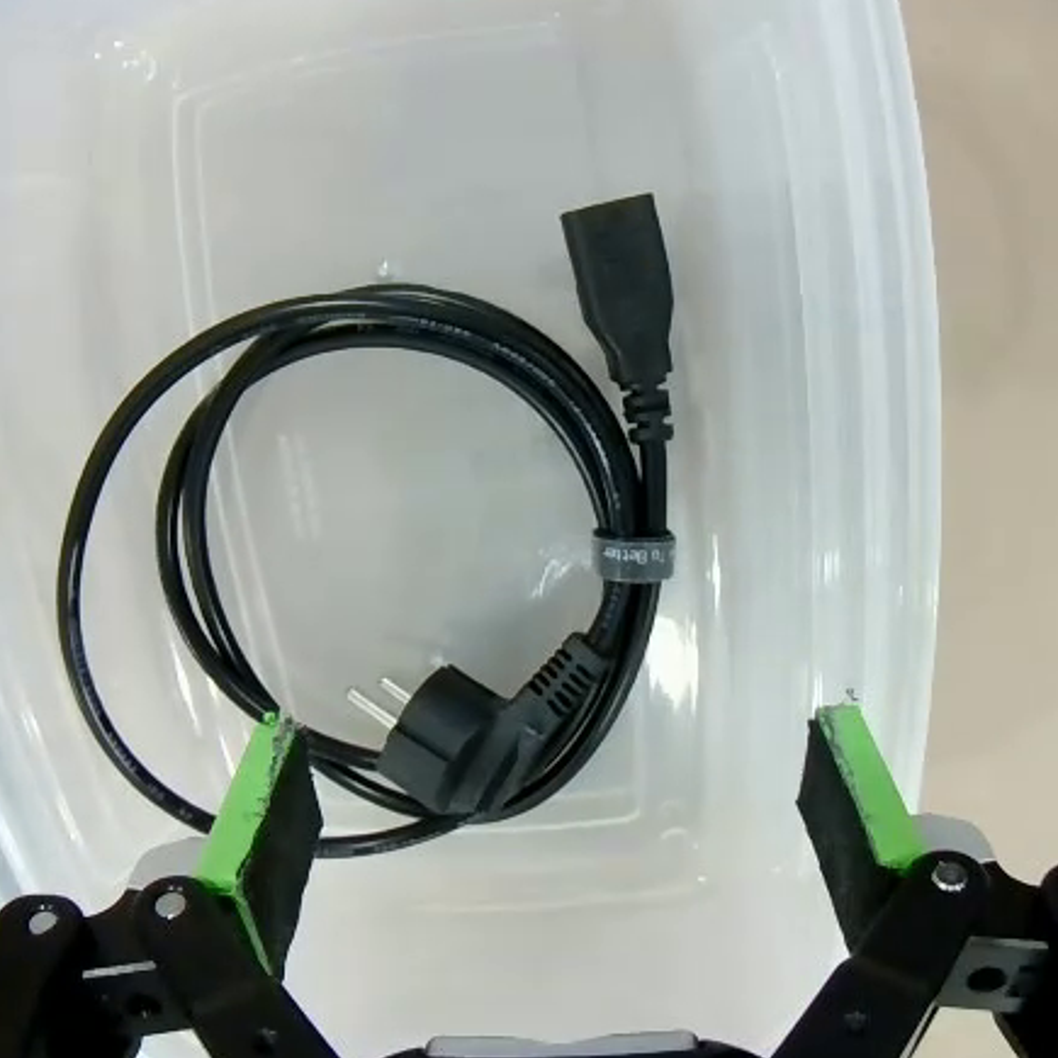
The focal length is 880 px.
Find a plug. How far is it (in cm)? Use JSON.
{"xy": [460, 750], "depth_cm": 21.9}
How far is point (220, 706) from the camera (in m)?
0.27
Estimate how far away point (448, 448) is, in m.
0.25
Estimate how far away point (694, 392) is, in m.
0.24
